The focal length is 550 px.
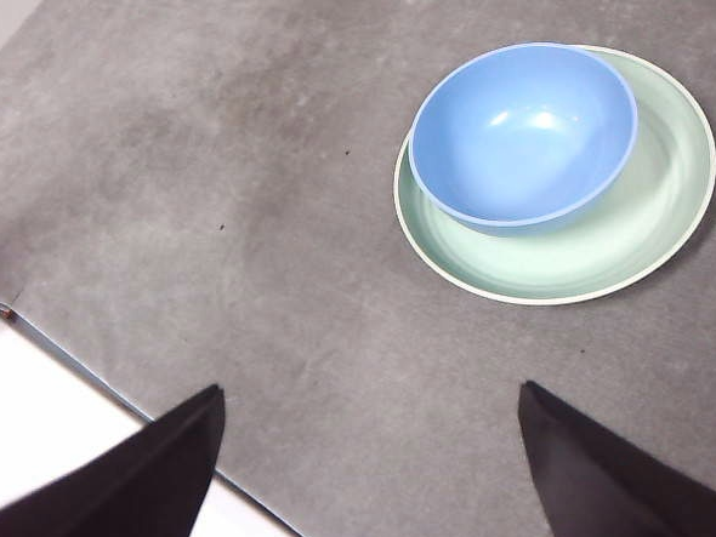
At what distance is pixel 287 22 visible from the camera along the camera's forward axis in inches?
21.38

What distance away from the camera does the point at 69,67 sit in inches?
25.20

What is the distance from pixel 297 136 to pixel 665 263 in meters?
0.301

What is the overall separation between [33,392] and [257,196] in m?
0.243

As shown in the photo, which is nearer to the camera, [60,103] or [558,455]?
[558,455]

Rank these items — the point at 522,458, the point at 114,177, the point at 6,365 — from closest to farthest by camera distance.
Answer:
the point at 522,458 → the point at 6,365 → the point at 114,177

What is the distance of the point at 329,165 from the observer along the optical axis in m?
0.450

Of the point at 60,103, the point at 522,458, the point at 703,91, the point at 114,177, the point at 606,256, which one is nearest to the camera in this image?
the point at 522,458

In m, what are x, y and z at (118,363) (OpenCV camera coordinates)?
(-0.189, 0.075, 0.439)

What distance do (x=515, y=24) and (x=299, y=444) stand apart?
0.367 metres

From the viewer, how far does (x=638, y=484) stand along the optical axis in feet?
0.258

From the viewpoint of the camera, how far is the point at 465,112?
392mm

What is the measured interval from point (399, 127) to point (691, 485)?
39.3 centimetres

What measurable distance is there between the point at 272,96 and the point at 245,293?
19.6cm

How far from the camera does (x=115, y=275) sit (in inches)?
18.84

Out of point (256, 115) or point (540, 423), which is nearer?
point (540, 423)

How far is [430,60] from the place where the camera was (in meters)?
0.462

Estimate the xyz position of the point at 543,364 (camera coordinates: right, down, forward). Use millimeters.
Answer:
(112, 58, 329)

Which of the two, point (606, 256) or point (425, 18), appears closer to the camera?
point (606, 256)

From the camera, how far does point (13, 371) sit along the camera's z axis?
473 millimetres

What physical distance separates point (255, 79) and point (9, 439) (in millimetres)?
373

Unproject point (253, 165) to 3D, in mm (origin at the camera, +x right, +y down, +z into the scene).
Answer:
(-91, -90, 478)

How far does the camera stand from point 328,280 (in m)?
0.405
